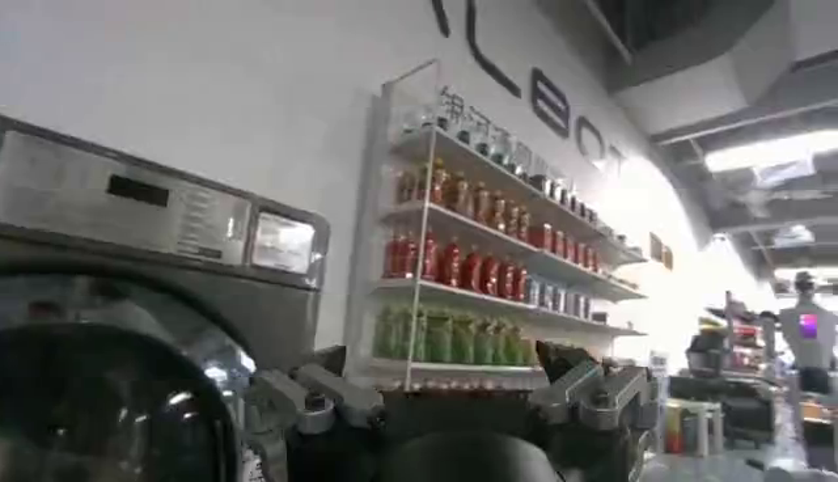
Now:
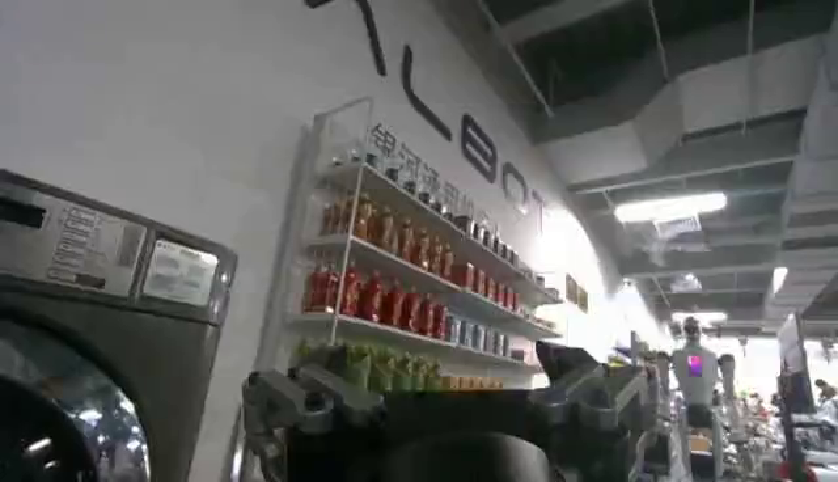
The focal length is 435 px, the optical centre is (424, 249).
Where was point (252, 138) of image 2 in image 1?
[325, 113]
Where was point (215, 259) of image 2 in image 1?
[311, 230]
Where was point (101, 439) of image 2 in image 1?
[227, 392]
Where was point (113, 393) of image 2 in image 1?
[235, 352]
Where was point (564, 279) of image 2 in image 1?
[648, 237]
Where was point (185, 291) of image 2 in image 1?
[288, 260]
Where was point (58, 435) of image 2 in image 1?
[194, 389]
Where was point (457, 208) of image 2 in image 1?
[531, 168]
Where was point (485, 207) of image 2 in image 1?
[559, 165]
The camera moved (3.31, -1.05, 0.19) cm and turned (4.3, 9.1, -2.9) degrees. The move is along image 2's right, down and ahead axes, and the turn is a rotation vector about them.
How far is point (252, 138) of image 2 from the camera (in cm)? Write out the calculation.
In image 1: (325, 113)
Lens distortion: small
Corrected for the turn = (325, 113) rotated by (-4.3, -9.1, 2.9) degrees = (259, 136)
Disparity in x = 259 - 252 = 7 px, too small to triangulate
Estimated depth ≈ 183.5 cm
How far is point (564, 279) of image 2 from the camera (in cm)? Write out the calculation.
In image 1: (648, 237)
Lens distortion: small
Corrected for the turn = (648, 237) rotated by (-4.3, -9.1, 2.9) degrees = (566, 278)
Disparity in x = 566 - 564 = 2 px, too small to triangulate
Estimated depth ≈ 530.1 cm
